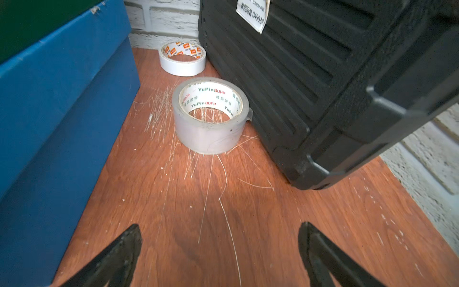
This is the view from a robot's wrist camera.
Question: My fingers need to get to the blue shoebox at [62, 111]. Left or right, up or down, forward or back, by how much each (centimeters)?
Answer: left: 11.7, up: 5.4, forward: 4.9

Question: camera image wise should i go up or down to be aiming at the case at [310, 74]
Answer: up

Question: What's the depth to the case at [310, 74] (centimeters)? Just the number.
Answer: 12.9

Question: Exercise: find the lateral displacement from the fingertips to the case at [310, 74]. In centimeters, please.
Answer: right: 6.9

